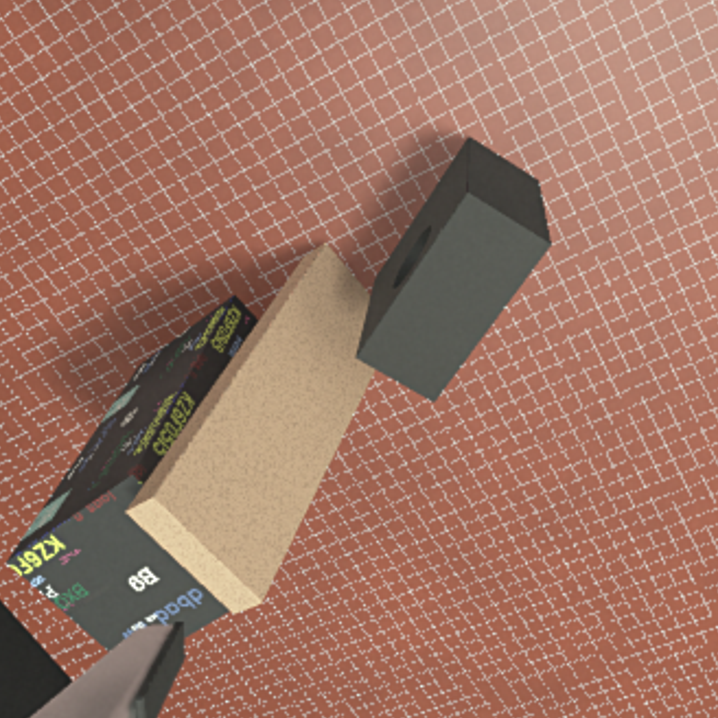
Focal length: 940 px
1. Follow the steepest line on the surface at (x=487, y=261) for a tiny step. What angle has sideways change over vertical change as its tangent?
approximately 90°
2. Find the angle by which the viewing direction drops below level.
approximately 61°
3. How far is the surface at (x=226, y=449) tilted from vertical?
approximately 15°
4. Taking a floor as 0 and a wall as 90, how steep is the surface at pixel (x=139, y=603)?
approximately 0°
